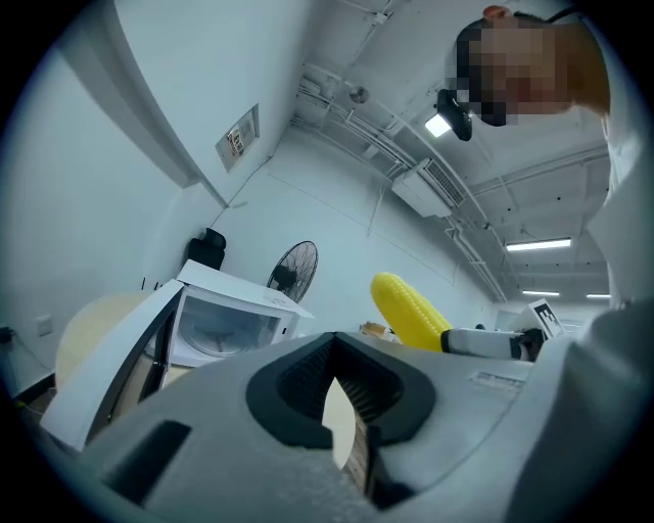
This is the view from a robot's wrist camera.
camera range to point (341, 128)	1.81 metres
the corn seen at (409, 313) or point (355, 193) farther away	Point (355, 193)
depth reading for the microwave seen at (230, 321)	0.56 metres
